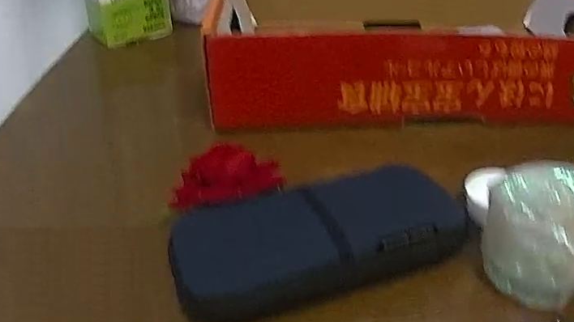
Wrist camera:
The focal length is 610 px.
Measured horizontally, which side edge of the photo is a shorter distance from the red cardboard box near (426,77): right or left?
Right
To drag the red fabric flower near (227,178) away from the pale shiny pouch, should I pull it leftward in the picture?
Yes
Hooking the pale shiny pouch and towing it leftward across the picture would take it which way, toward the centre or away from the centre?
Toward the centre
